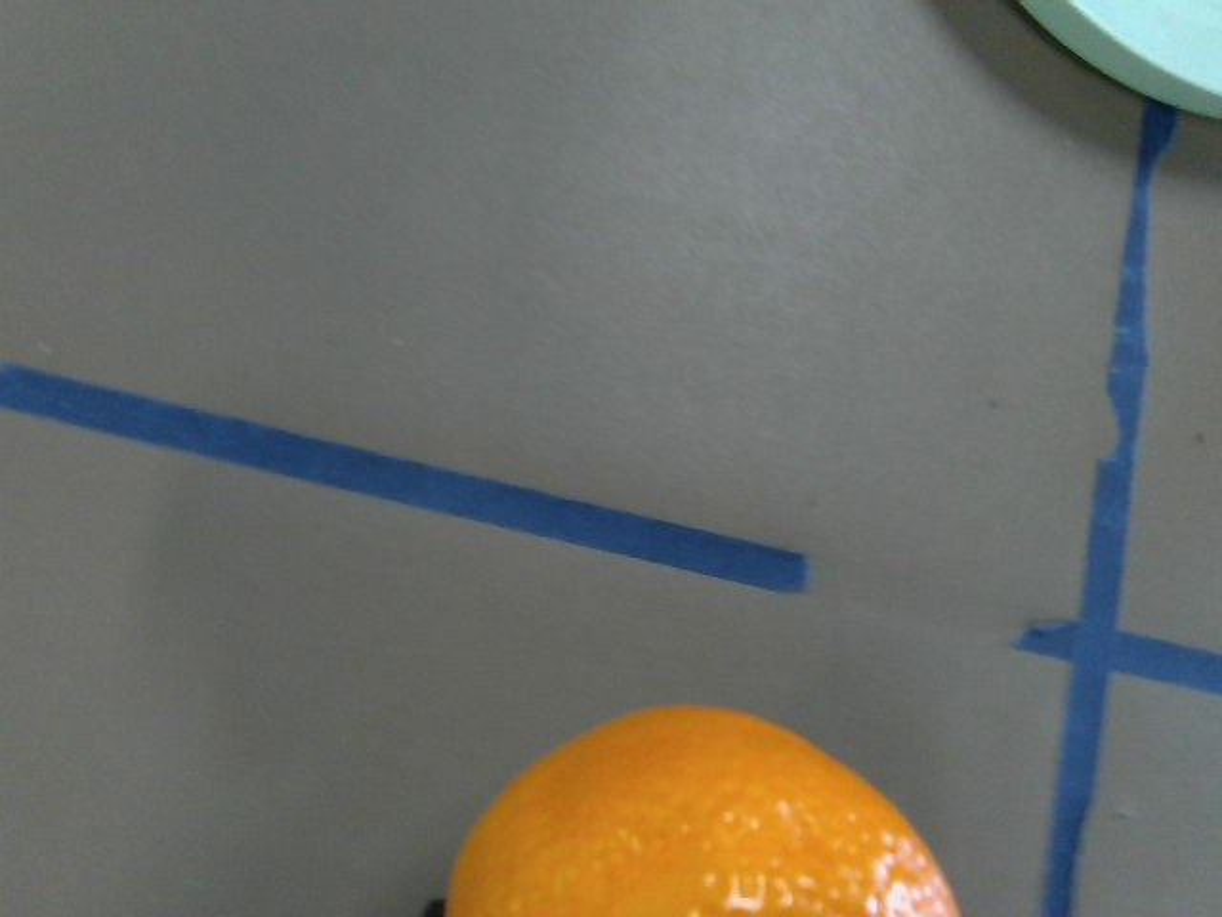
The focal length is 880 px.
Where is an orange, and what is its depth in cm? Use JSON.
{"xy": [676, 810], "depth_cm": 14.0}
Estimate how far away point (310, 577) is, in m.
0.194
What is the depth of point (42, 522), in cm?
18.9
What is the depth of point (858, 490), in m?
0.210
